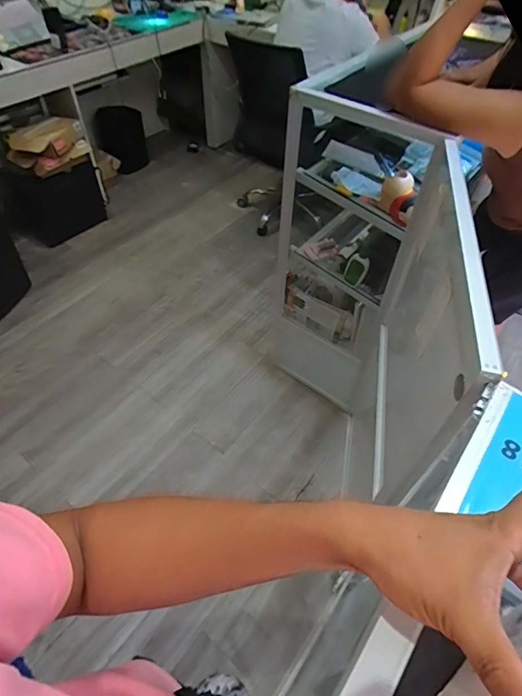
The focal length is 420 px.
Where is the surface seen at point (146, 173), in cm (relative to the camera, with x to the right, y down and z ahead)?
(-72.9, -110.9, 267.1)

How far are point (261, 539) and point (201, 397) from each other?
4.661 ft

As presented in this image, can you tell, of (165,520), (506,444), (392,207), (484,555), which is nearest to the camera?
(484,555)

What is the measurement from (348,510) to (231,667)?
113.6cm

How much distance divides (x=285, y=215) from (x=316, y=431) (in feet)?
2.745

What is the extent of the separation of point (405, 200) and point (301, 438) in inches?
38.02

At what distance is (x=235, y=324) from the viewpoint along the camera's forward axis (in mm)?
1994

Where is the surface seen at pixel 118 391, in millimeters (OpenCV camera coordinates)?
(-572, 173, 1689)

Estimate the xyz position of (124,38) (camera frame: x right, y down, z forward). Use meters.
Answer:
(-0.702, -1.585, 2.157)

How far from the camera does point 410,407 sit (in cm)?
148.7

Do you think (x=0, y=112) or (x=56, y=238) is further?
(x=56, y=238)

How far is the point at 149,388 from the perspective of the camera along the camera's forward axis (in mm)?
1718

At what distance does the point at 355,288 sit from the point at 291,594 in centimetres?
93.2

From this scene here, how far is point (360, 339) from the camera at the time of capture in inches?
56.68

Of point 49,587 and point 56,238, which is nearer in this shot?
point 49,587

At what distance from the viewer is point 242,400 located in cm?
168.8

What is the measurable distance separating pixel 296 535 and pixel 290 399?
1.480 m

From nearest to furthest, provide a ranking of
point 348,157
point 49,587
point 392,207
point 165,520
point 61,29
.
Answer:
1. point 49,587
2. point 165,520
3. point 392,207
4. point 348,157
5. point 61,29

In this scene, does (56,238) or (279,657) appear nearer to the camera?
(279,657)

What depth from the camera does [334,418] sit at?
5.400 feet

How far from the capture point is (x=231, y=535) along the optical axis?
1.027ft

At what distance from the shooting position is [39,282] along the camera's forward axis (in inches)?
78.12

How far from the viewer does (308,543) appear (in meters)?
0.296
